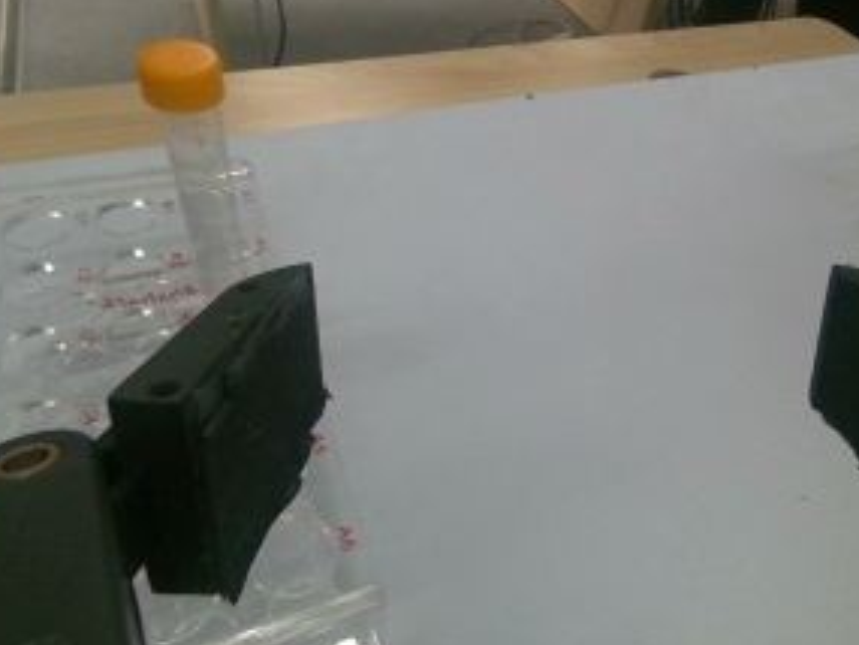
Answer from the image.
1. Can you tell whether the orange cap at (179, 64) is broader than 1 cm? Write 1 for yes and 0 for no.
1
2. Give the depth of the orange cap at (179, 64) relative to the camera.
approx. 17.0 cm
